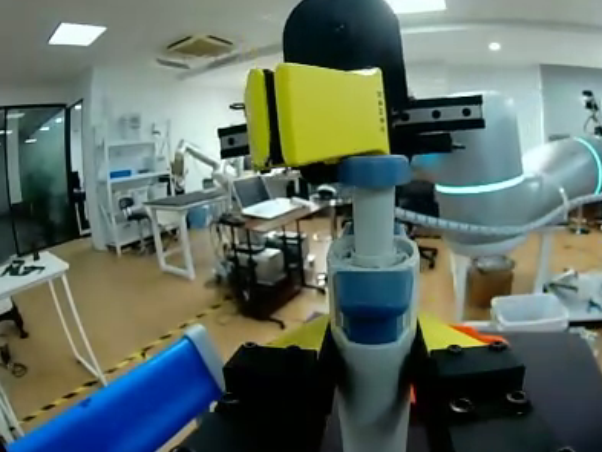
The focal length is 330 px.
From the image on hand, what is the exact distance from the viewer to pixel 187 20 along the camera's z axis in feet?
9.25

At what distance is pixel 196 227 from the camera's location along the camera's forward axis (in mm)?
5101

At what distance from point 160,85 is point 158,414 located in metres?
5.45

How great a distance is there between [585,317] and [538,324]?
1.889 ft

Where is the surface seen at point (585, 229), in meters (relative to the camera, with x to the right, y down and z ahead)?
(3.809, 0.150, 3.177)

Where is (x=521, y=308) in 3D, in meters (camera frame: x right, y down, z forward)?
(1.237, 0.520, 1.527)

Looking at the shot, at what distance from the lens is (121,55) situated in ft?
11.55

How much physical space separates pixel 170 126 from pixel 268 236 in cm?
297.6

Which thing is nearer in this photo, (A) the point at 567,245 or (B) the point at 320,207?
(B) the point at 320,207

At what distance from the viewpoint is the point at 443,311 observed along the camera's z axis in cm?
210.1

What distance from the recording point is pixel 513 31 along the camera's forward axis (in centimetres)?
262.2

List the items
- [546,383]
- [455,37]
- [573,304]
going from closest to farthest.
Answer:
[546,383], [573,304], [455,37]

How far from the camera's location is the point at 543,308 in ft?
4.82

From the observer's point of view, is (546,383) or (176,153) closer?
(546,383)

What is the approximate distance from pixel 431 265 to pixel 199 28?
3.57m

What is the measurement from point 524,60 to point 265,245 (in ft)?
15.08

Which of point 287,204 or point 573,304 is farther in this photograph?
point 287,204

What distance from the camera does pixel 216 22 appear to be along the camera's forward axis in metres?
2.98

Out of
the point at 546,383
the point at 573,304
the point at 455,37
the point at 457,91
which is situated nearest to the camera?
the point at 546,383

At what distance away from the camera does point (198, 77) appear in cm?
488.9

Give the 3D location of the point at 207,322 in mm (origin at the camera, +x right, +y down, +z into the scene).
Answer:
(-715, 716, 2293)

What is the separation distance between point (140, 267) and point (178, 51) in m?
2.72

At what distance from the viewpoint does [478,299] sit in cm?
204.1
